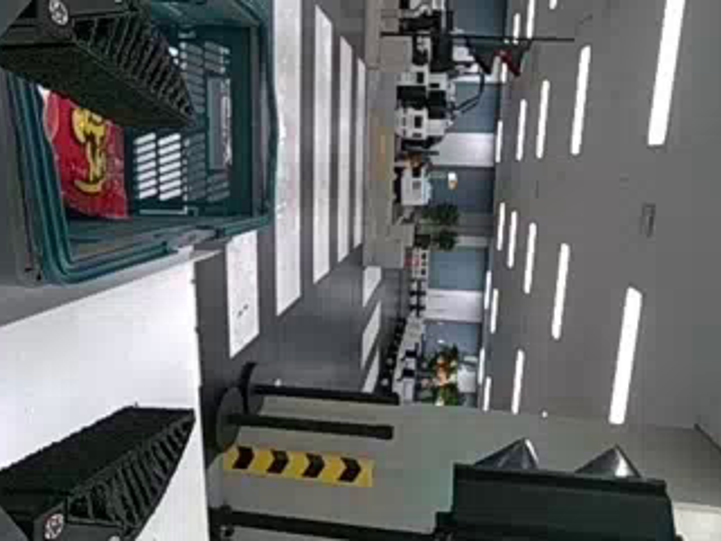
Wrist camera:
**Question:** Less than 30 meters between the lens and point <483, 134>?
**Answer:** Yes

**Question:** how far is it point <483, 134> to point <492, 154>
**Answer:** Approximately 0.55 meters.

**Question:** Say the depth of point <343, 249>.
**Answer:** Roughly 5.35 meters from the viewpoint.

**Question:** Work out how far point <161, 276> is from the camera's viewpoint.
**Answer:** 0.60 meters or so.

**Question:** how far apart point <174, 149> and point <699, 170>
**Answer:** 3.53 meters or so.

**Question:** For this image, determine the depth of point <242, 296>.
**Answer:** 2.73 meters or so.

